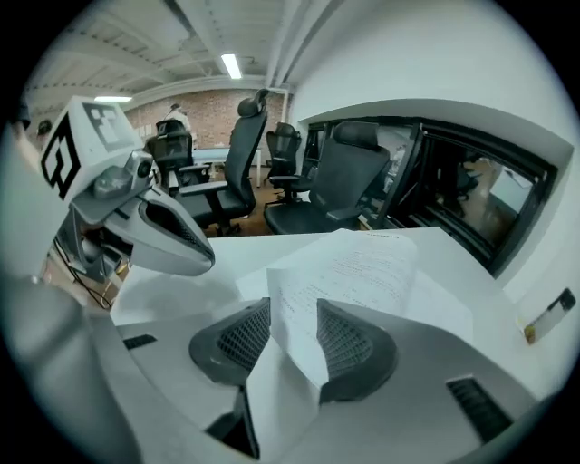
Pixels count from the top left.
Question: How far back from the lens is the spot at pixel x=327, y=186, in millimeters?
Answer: 1013 mm

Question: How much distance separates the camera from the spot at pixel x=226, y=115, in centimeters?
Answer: 274.6 cm

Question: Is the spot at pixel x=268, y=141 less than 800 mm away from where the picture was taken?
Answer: nope

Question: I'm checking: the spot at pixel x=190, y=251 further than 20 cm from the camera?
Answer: nope

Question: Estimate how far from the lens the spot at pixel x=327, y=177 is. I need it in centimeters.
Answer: 100.5 cm

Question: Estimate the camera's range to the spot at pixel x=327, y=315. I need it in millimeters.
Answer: 87 mm

